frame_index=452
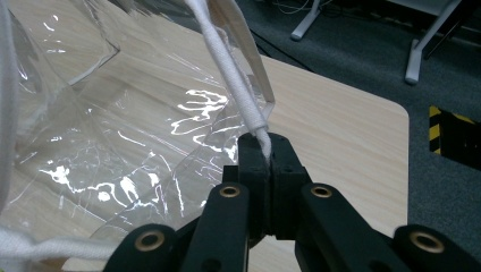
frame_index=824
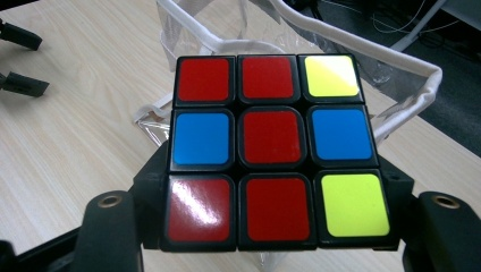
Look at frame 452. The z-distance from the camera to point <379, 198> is 0.301 meters.
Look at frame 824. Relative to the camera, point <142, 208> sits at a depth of 0.067 meters.
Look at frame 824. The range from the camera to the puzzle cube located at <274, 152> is 0.059 meters.
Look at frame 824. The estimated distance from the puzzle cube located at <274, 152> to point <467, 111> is 1.876 meters.
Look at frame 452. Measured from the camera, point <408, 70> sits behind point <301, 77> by 1.059 meters.
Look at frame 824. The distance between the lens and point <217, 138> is 0.062 meters.
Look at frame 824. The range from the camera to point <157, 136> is 0.321 meters.
